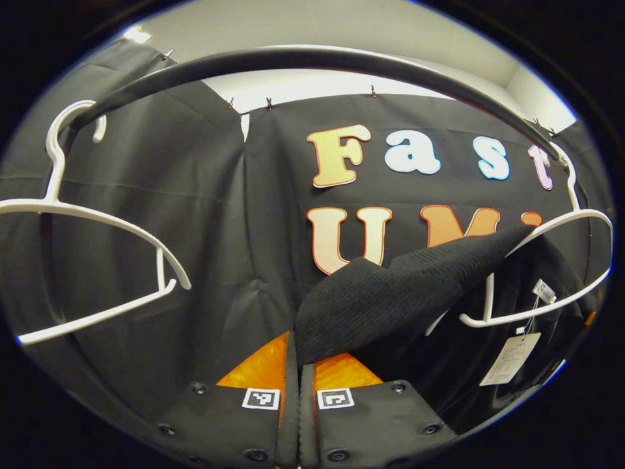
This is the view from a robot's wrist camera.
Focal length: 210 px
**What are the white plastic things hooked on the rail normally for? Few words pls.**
hanging up clothes

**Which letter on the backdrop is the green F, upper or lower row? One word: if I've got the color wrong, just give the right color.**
Yellow

**the surface at (329, 391) further from lens than the black garment @ (397, 296)
(Y/N)**
N

**Of the surface at (120, 238) and the surface at (288, 122), which one is farther from the camera?**
the surface at (288, 122)

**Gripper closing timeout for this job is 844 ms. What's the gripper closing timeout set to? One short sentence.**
The gripper closing timeout is 844 ms.

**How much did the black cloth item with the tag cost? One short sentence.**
Can't tell its price from this photo.

